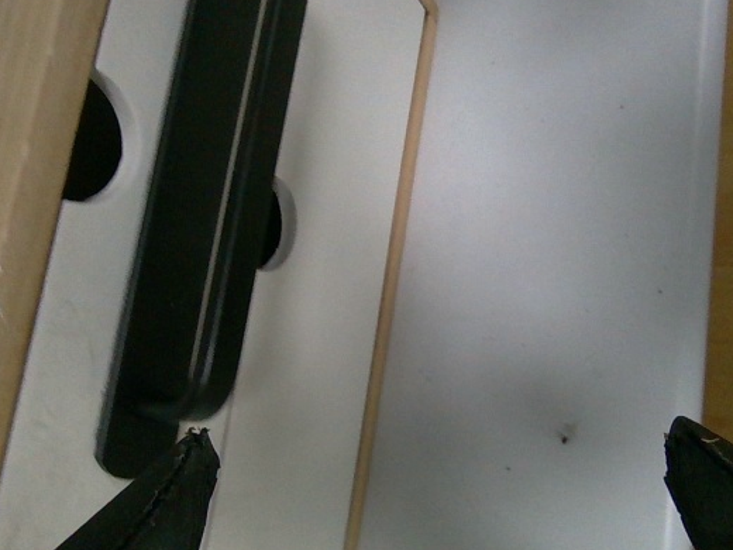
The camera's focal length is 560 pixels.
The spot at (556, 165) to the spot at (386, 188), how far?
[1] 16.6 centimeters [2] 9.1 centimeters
[2]
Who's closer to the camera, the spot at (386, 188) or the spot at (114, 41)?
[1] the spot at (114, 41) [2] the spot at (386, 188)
[1]
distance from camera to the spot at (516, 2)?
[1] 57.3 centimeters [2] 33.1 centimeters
[2]
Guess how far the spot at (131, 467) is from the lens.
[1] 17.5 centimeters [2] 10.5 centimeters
[1]
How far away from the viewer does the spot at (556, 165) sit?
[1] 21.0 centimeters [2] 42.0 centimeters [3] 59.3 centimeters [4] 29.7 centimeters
[4]
